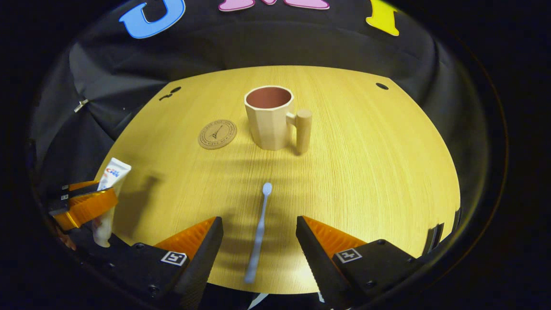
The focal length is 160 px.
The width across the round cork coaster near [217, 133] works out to 3.5in.
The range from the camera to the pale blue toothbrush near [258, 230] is 7.7in.
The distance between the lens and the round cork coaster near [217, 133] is 12.9in.
